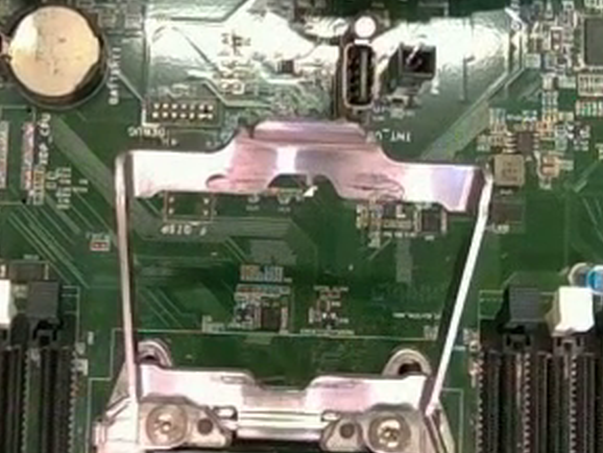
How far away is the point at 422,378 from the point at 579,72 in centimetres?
7.7

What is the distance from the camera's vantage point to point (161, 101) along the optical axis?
0.181m

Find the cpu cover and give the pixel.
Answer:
[301, 163]

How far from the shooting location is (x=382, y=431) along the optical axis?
17.3cm

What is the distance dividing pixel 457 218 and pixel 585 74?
0.044 meters

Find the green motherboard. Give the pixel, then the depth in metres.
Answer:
[257, 19], 0.184 metres

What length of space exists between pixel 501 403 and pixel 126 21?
0.381 feet

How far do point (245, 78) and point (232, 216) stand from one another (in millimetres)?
31

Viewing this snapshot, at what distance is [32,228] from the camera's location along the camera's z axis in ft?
0.577

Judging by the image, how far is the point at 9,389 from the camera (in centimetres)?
16.9

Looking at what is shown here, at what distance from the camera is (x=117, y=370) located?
17.4cm

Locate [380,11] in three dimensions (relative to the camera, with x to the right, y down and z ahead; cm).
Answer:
(1.7, -4.8, 18.7)

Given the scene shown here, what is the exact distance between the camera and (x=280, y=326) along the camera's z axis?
0.178 m

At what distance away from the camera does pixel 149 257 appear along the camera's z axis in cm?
17.7

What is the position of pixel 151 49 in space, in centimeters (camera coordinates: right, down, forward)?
(-3.3, -3.9, 18.2)

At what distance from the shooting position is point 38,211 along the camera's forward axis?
0.176 m
